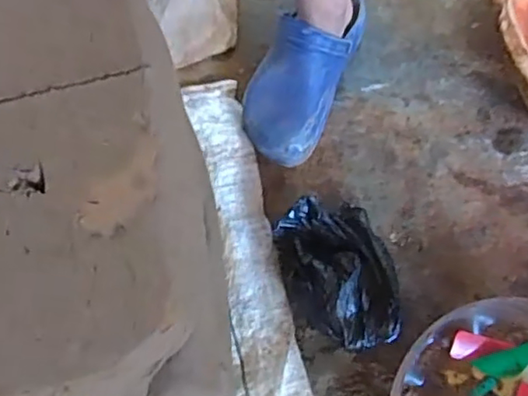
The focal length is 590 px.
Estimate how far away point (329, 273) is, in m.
0.693
